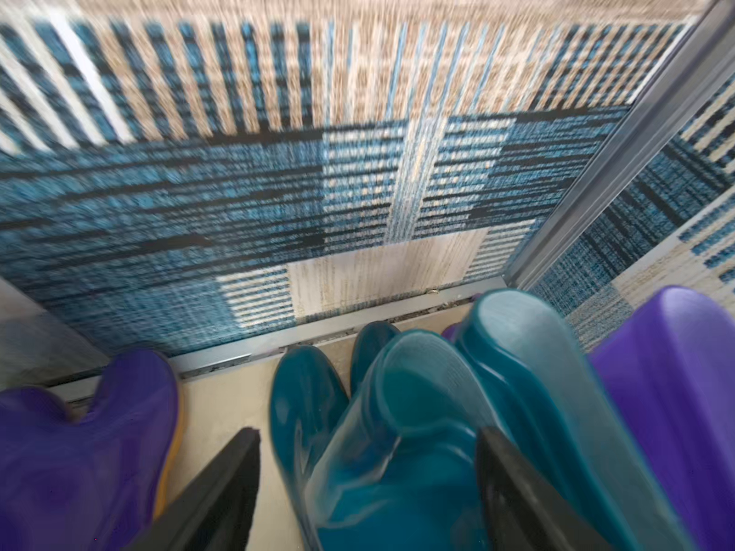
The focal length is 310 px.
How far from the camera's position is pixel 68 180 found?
0.664 feet

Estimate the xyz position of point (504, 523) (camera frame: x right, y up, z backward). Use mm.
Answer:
(36, -61, -82)

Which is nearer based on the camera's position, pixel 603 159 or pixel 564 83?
pixel 564 83

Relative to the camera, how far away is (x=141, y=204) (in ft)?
0.757

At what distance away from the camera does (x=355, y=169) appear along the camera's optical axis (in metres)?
0.268

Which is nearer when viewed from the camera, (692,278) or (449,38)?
(449,38)

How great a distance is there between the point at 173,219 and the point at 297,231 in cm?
10.2

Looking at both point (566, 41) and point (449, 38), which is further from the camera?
point (566, 41)

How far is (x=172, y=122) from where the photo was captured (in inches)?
7.73

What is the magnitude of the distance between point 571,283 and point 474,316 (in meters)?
0.392

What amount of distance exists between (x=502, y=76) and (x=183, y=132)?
23.7 cm

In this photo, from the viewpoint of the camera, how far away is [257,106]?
0.205 metres

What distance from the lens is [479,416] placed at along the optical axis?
105mm

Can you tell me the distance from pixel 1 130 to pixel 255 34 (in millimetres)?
150

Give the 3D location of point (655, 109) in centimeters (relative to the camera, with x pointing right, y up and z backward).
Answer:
(27.0, 14.5, -28.8)

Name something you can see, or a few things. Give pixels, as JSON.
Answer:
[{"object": "upright teal boot", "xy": [391, 430]}]

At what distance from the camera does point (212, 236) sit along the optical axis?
0.899ft

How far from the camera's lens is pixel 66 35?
152 millimetres
